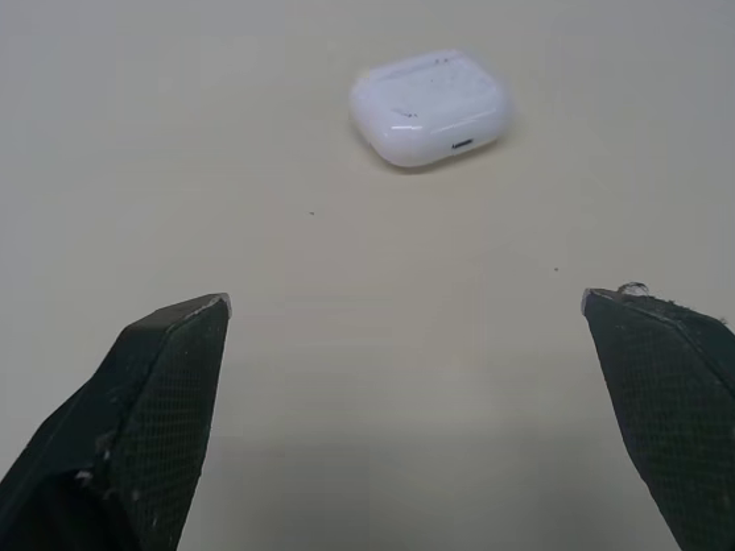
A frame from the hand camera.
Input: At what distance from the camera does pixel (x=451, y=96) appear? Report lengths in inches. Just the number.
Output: 7.0
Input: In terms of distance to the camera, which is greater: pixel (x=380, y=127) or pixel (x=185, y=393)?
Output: pixel (x=380, y=127)
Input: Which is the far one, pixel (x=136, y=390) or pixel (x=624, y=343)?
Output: pixel (x=624, y=343)
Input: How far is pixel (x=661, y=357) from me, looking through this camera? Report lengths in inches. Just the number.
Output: 2.9
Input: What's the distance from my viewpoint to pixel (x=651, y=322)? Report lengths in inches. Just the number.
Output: 3.0
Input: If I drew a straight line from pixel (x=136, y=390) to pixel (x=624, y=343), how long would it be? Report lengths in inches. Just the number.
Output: 2.9
